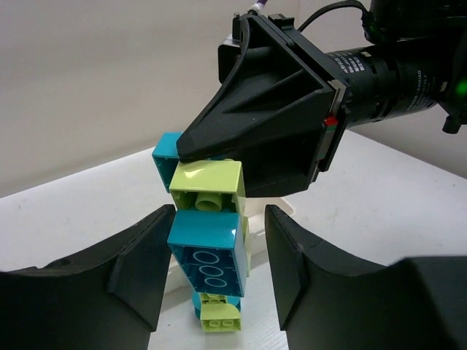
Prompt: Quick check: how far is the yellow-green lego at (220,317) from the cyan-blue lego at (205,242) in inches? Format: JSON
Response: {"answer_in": 9.3}

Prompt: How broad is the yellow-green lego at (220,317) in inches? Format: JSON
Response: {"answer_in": 1.8}

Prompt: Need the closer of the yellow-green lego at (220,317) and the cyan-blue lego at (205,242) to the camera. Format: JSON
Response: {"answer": "cyan-blue lego"}

